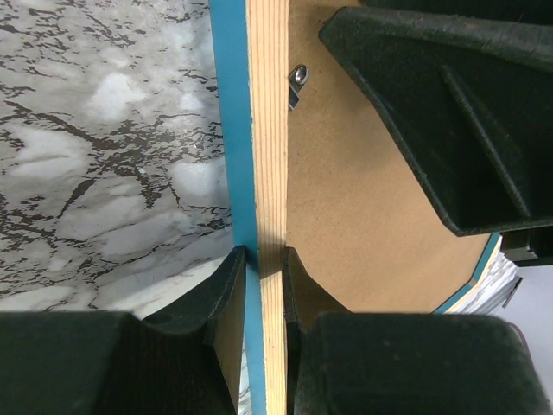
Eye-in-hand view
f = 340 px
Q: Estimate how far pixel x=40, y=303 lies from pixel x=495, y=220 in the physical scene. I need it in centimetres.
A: 15.0
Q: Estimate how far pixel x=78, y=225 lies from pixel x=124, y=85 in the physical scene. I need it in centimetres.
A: 4.7
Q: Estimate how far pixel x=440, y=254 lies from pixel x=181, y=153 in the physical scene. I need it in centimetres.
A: 26.9
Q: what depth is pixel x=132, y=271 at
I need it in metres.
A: 0.128
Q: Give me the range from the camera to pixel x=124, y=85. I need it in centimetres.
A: 9.7
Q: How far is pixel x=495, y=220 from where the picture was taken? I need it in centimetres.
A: 10.5
